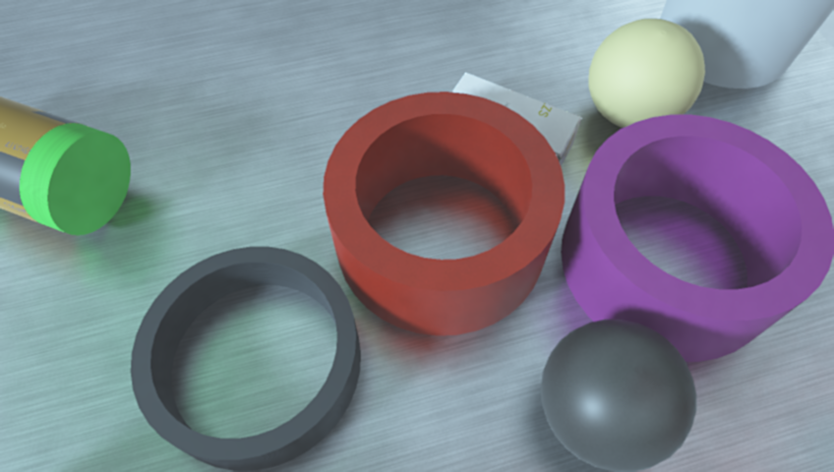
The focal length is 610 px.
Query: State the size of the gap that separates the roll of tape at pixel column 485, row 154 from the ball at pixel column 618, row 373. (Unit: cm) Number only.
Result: 3
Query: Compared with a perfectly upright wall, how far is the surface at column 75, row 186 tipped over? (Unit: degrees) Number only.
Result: 0
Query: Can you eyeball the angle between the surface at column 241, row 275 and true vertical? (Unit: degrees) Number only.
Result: 0
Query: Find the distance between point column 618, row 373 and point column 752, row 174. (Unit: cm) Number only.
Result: 13
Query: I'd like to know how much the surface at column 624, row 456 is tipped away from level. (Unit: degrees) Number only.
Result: 66
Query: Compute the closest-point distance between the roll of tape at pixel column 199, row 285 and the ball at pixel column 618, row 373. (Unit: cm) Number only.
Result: 8
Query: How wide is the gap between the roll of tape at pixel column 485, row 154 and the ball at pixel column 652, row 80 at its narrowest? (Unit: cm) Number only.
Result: 5
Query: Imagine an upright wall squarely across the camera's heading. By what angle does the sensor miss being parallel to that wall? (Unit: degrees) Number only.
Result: 60
